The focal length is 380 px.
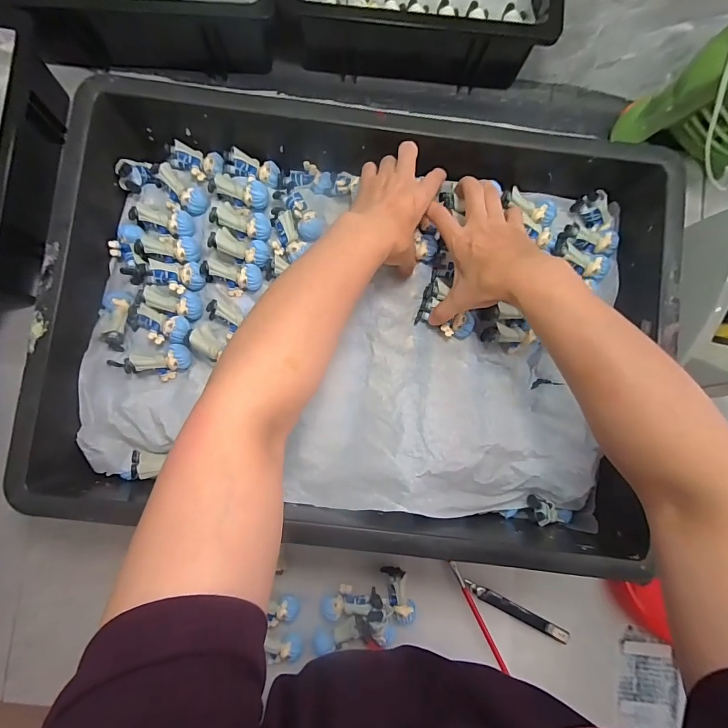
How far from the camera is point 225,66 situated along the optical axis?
50.3 centimetres

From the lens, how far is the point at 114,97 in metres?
0.385

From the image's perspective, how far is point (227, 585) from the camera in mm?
158

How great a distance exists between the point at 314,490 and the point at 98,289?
12.16 inches

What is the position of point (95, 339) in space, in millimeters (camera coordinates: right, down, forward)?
(-285, -24, 399)

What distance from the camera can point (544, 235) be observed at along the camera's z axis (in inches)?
17.50

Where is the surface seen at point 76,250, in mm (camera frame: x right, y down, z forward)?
(-279, -108, 370)

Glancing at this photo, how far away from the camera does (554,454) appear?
0.419 m

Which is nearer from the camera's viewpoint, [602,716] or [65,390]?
[65,390]

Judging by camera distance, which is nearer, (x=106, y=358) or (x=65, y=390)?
(x=65, y=390)

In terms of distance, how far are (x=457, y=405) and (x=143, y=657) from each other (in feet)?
1.110

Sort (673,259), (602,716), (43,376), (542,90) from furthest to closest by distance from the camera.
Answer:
(542,90) > (602,716) > (673,259) > (43,376)

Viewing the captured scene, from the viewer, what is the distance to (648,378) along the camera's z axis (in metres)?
0.268

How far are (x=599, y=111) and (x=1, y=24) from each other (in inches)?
27.94

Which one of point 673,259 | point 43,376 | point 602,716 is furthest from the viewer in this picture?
point 602,716

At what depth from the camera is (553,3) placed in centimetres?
46.6

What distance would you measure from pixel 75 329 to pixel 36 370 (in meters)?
0.053

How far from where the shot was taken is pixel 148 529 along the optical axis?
0.174 metres

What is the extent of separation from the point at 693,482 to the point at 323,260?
11.15 inches

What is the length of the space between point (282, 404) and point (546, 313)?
0.220 meters

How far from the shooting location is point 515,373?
44.2 centimetres

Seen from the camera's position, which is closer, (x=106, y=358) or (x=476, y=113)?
(x=106, y=358)

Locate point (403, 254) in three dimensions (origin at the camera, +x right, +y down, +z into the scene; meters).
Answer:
(0.037, -0.101, 0.372)
